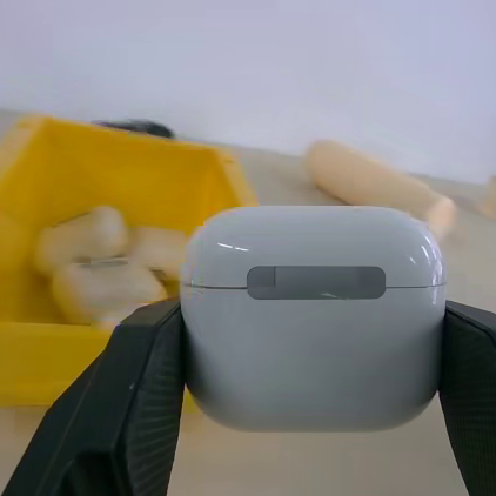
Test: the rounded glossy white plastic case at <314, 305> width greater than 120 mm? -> No.
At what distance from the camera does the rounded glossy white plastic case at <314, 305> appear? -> 0.087 m.
